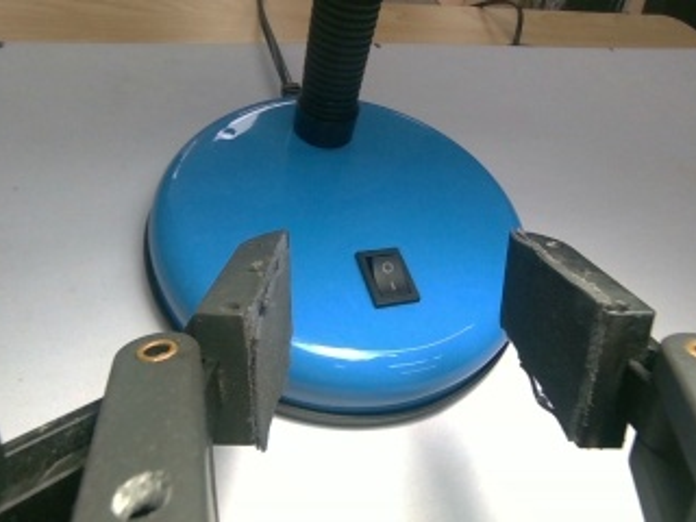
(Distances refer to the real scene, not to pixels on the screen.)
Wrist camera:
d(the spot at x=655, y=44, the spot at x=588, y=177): 27 cm.
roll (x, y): Not found.
